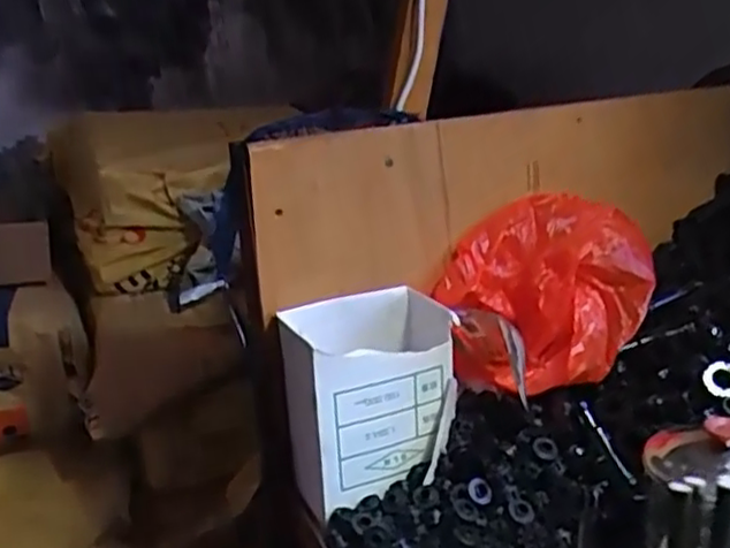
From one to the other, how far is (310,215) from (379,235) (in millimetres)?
70

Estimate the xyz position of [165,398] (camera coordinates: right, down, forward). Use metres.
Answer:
(-0.261, 0.163, 0.979)

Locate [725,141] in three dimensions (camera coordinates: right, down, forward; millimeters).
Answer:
(367, -135, 763)

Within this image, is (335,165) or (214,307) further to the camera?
(214,307)

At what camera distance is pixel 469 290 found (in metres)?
0.607

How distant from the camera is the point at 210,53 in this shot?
142.7cm

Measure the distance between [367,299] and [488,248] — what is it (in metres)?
0.113

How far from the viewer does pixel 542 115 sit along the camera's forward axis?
2.210 ft

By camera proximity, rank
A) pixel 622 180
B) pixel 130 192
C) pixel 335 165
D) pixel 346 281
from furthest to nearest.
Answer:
pixel 130 192 > pixel 622 180 > pixel 346 281 > pixel 335 165

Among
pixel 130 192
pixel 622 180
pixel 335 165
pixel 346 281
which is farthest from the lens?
pixel 130 192

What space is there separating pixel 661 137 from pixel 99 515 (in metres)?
0.844

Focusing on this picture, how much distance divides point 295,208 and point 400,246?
0.367ft

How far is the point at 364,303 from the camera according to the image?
0.626 meters

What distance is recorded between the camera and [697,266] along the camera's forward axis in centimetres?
69.5

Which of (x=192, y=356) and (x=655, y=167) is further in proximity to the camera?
(x=192, y=356)

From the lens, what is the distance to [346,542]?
53.6 centimetres

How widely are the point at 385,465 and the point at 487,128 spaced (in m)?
0.294

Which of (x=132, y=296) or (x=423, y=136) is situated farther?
(x=132, y=296)

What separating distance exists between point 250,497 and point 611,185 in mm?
654

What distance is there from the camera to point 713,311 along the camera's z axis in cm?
62.7

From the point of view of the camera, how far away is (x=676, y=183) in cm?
76.1

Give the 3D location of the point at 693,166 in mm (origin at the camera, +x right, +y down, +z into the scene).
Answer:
(333, -109, 759)

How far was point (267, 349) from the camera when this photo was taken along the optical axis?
0.960m
